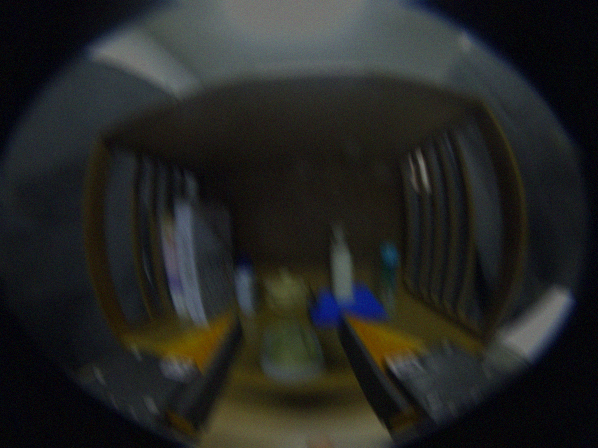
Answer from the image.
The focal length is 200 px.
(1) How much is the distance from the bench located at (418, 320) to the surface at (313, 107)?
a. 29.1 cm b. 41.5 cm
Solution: b
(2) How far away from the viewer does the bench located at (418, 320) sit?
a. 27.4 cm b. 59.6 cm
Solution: a
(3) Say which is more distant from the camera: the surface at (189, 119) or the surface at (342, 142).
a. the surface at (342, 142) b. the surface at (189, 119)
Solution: a
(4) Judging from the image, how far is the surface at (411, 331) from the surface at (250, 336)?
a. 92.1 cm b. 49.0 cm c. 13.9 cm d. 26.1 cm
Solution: d
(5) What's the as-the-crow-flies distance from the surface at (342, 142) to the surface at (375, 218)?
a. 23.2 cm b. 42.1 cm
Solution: a
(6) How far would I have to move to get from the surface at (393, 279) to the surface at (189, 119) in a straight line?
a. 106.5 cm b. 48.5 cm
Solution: b
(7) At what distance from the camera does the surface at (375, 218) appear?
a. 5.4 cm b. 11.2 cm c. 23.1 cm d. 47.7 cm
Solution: d
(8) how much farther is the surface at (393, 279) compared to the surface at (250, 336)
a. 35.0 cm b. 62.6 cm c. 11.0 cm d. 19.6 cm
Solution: c
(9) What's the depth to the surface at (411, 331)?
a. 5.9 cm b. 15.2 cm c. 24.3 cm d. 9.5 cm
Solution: c
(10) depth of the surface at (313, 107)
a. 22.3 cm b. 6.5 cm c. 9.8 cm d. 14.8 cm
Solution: a
